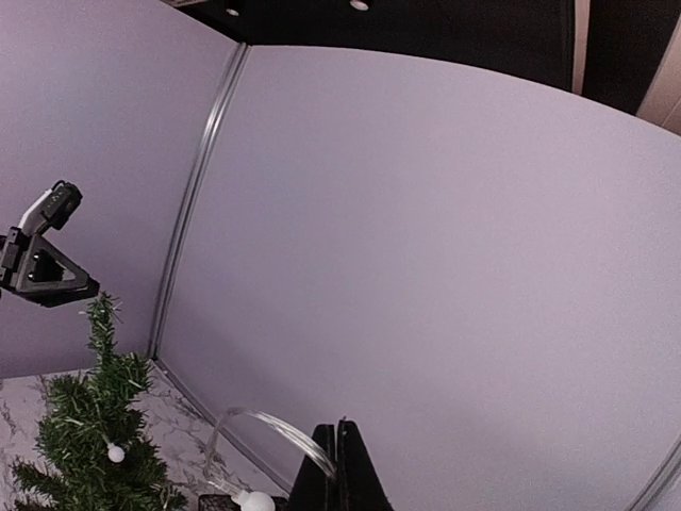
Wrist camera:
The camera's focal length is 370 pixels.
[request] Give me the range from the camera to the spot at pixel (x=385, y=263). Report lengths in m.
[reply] It's 0.641 m away.
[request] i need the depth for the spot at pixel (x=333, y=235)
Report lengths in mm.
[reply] It's 701 mm away.
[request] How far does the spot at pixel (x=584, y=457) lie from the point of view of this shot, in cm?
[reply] Around 43.1 cm.
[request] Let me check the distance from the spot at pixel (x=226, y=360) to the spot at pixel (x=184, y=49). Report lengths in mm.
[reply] I'd say 775 mm.
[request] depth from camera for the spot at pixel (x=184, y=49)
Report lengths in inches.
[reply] Estimated at 29.8 in.
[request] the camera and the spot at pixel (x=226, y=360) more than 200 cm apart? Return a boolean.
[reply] false
